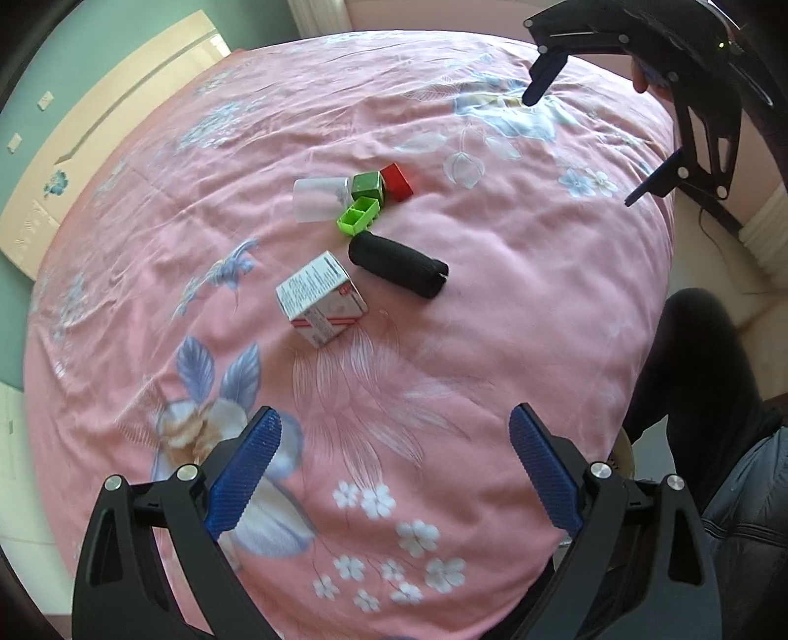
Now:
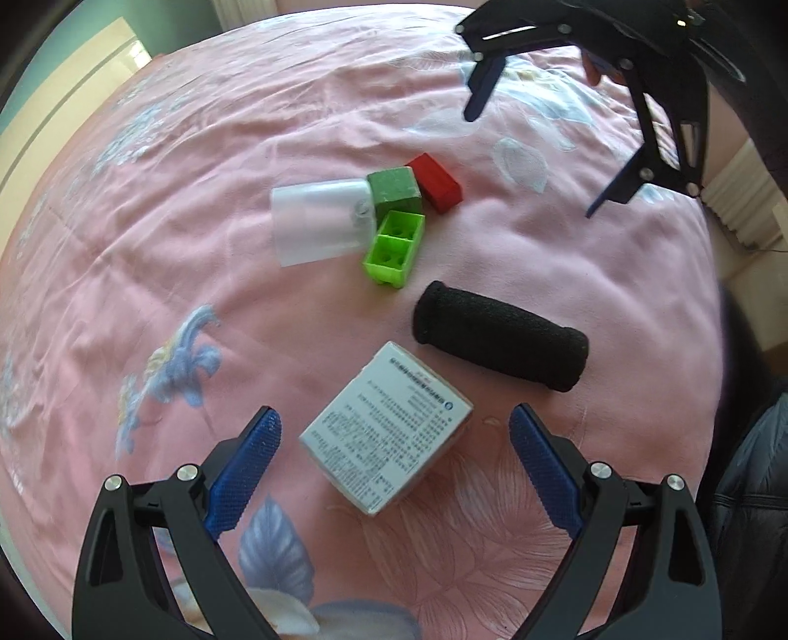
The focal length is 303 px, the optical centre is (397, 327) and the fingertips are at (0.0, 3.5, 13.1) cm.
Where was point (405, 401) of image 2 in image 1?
[323, 273]
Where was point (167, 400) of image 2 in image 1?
[217, 285]
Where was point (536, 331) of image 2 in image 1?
[408, 258]
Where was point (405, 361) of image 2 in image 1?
[329, 258]
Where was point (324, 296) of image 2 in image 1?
[316, 240]
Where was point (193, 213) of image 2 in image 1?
[255, 190]
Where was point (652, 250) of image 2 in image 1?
[561, 230]
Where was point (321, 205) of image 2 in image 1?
[320, 190]
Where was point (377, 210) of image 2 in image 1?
[352, 195]
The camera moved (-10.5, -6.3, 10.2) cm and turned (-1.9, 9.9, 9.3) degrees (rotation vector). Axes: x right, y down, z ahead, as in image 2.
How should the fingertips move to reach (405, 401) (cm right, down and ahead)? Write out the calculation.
Match in image 1: (323, 273)
Lens distortion: small
Without the rotation = (323, 273) rotated by (1.9, -9.9, -9.3) degrees = (255, 277)
Shift in x = 255 - 405 = -150 px
Pixels from centre = 255 - 397 = -142 px
Depth = (focal length × move right - pixels from centre × move ahead) / shift = (303 × (-10.5) - (-142) × 10.2) / (-150) = (-3181.5 - (-1448.4)) / (-150) = -1733.1 / (-150) = 11.6 cm
Right of the camera = (x - centre x) × depth / focal length = (405 - 397) × 11.6 / 303 = 0.3 cm
Down from the camera = (y - centre y) × depth / focal length = (401 - 327) × 11.6 / 303 = 2.8 cm
From the fingertips = (right, down, depth) - fingertips = (0.3, 2.8, 11.6) - (0.0, 3.5, 13.1) = (0.3, -0.7, -1.5) cm
If I closed now, would that point be between the fingertips? maybe
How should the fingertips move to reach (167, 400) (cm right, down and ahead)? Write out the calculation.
Match in image 1: (217, 285)
Lens distortion: too large to triangulate
Depth by eye ≈ 14.2 cm
Right of the camera ≈ -14.1 cm
Down from the camera ≈ 4.5 cm
From the fingertips = (right, down, depth) - fingertips = (-14.1, 4.5, 14.2) - (0.0, 3.5, 13.1) = (-14.1, 1.0, 1.1) cm
If I closed now, would that point be between the fingertips? no
